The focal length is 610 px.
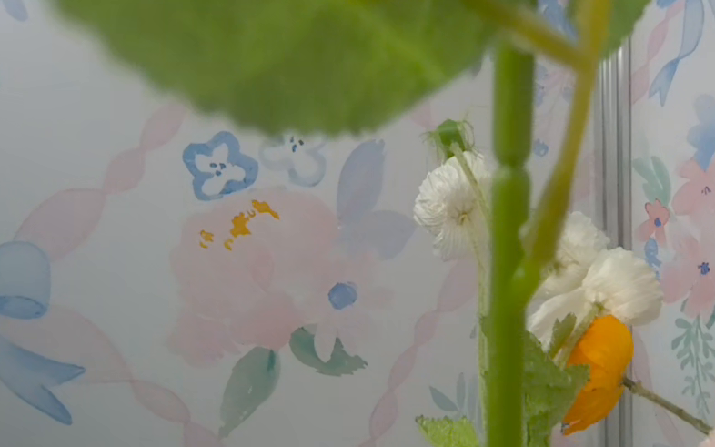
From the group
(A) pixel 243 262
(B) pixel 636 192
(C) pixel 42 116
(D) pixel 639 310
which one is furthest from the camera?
(B) pixel 636 192

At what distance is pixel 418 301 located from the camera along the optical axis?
2.270 feet

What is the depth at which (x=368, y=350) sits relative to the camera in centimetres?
67.7

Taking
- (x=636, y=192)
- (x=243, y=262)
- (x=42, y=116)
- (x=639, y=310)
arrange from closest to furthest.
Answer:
(x=639, y=310)
(x=42, y=116)
(x=243, y=262)
(x=636, y=192)

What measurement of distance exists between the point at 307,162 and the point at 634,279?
0.406 meters

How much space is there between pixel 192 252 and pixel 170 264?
0.81 inches

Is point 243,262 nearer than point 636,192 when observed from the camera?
Yes

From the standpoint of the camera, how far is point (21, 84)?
581mm

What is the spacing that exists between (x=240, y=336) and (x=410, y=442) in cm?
22.4

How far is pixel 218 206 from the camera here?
625 millimetres

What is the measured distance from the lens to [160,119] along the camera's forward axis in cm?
60.7

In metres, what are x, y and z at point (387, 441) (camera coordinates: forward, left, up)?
(0.691, -0.036, -0.231)

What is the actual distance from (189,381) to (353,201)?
22.5 centimetres

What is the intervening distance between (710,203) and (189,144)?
21.21 inches

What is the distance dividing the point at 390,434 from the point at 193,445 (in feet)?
0.658

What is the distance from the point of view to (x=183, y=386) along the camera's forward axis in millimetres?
628

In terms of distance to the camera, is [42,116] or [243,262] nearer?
[42,116]

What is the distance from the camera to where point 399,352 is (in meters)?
0.689

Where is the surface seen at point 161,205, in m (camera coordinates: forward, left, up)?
(0.612, 0.168, 0.013)

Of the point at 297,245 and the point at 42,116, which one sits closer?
the point at 42,116

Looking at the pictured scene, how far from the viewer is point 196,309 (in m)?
0.626

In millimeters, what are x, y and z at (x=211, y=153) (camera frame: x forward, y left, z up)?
(620, 127, 59)

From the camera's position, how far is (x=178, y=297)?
0.621m
